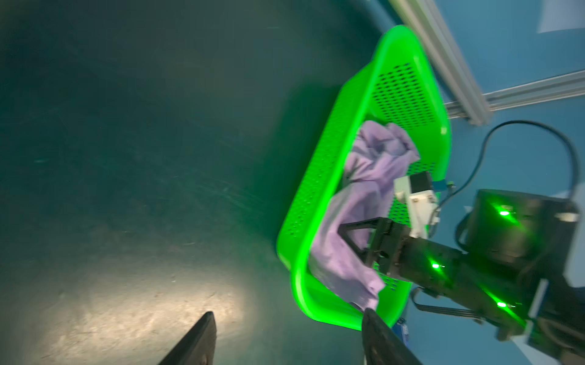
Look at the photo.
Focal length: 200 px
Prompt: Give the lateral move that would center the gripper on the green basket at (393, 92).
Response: Right 17.8 centimetres.

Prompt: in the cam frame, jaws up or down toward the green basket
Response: Up.

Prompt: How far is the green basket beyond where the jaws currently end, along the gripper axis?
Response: 31.1 centimetres.

